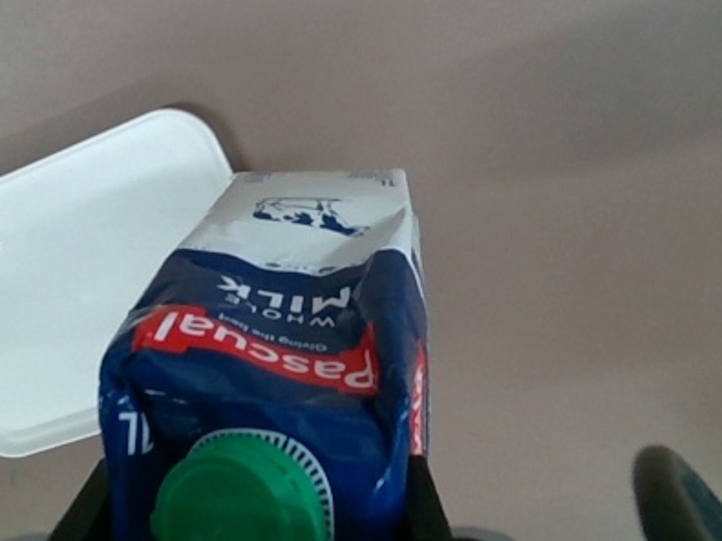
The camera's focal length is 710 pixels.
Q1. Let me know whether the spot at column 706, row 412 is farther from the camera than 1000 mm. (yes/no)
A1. no

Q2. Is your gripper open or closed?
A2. It looks partly open, with its dark fingers on either side of the carton.

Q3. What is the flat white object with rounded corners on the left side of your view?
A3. A white tray

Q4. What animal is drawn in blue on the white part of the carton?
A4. A cow

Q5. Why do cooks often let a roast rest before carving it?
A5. Resting helps the meat hold on to its juices, so it stays moist when sliced.

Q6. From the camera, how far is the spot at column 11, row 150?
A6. 473 mm

